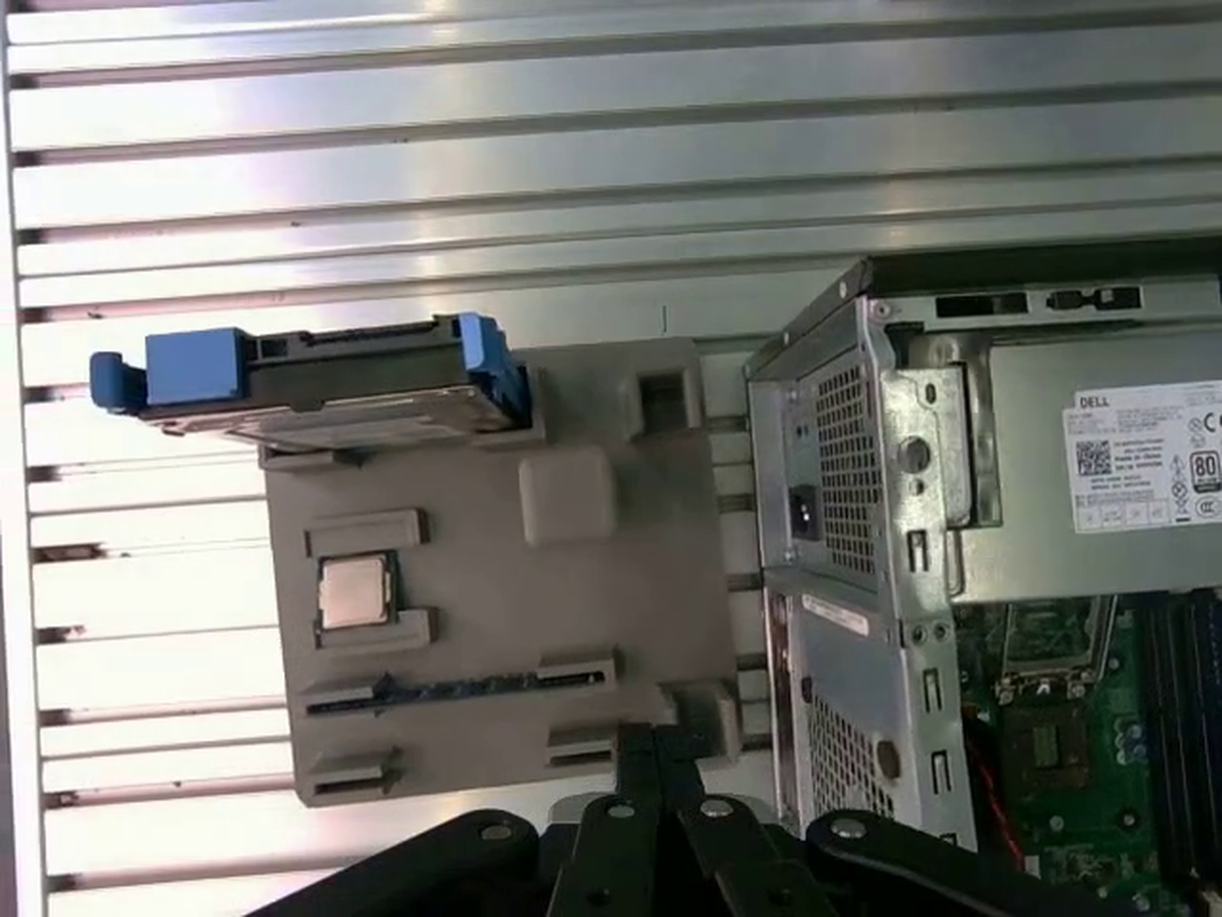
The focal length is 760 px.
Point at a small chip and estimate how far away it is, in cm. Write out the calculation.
Position in the image: (354, 583)
Opposite edges: (351, 556), (357, 625)
Apparent span = √((357 − 351)² + (625 − 556)²) = 69 px
Physical span ≈ 3.2 cm
Depth = focal length × physical span / apparent span = 760 × 3.2 / 69 = 35.2 cm
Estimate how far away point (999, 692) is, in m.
0.359
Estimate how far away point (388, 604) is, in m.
0.356
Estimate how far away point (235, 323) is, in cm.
37.7
